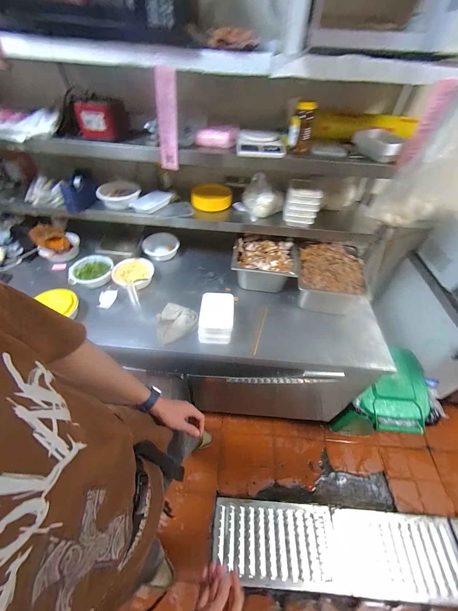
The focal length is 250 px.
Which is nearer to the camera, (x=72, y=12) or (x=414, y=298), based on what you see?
(x=72, y=12)

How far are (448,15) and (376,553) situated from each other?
6.365ft

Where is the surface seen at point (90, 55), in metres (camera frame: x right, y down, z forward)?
(-0.386, -0.696, 0.689)

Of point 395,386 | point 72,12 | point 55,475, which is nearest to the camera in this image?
point 55,475

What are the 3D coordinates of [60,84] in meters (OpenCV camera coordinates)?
(-0.675, -0.885, 0.993)

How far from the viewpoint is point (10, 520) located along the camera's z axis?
0.641 feet

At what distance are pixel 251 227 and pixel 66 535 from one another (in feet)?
3.227

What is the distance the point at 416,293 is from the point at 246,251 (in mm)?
1005

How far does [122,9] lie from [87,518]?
3.369 ft

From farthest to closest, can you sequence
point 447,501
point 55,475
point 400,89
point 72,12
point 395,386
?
point 447,501
point 395,386
point 400,89
point 72,12
point 55,475

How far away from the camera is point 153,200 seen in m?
1.060

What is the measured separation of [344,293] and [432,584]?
1366 mm

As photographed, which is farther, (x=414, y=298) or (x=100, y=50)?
(x=414, y=298)

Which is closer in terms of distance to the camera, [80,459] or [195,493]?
[80,459]

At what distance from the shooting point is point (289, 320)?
101.0cm

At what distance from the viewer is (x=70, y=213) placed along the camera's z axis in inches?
40.70

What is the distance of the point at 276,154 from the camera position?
81.0 cm

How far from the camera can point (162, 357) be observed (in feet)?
2.897

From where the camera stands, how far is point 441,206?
4.019 ft

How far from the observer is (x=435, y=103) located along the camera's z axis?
714 mm

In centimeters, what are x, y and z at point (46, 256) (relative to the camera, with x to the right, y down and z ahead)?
(-82.2, -22.1, 111.7)

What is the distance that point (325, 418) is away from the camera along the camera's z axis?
4.179 ft

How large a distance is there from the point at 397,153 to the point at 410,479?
61.68 inches
